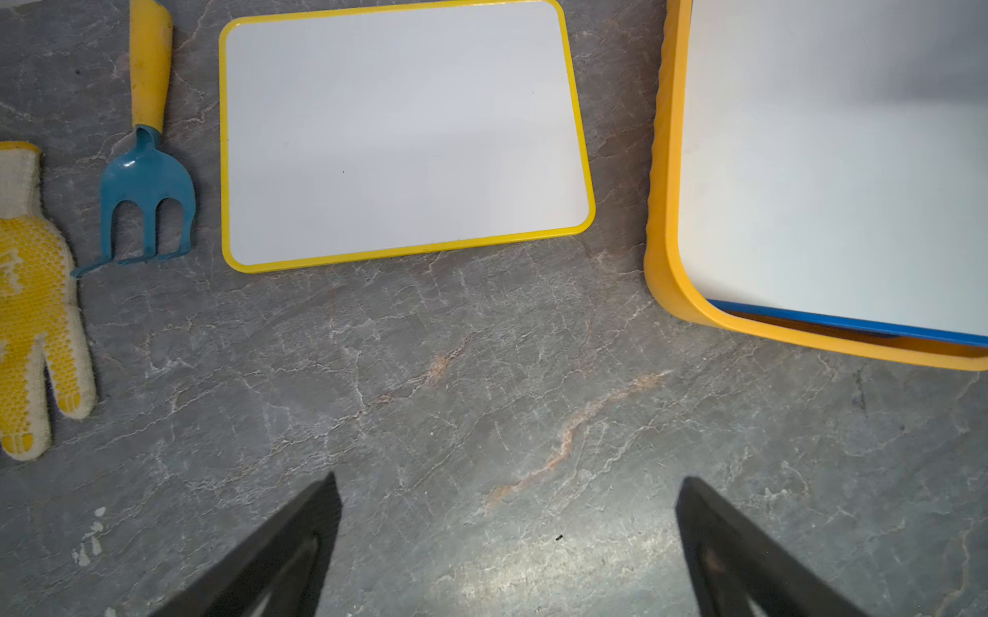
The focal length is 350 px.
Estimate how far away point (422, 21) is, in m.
0.31
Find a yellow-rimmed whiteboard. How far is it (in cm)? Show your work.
Position in the image: (403, 127)
Endpoints: (221, 148), (578, 107)
Size in the image = √((578 - 221)² + (148 - 107)²) = 359 px
Real size ≈ 30.0 cm
Distance from the camera = focal length · real size / size in the image = 350 · 30.0 / 359 = 29.2 cm
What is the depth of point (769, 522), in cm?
26.5
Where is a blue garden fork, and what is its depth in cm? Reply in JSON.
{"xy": [145, 176], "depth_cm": 27.2}
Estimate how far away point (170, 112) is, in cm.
28.8
